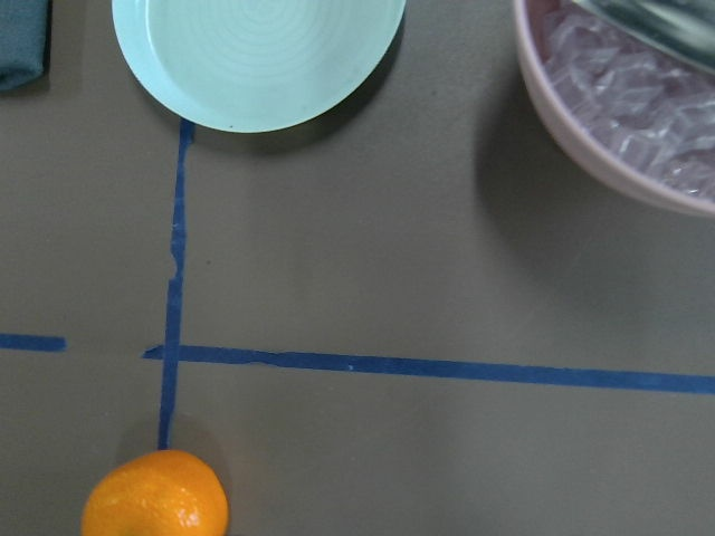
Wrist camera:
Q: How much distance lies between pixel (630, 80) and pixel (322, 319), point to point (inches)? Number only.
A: 8.3
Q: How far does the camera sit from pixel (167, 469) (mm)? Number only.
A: 283
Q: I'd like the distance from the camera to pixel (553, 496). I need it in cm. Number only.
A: 29.4
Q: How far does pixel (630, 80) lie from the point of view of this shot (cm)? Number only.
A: 25.6
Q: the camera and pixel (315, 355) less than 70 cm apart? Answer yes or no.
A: Yes.
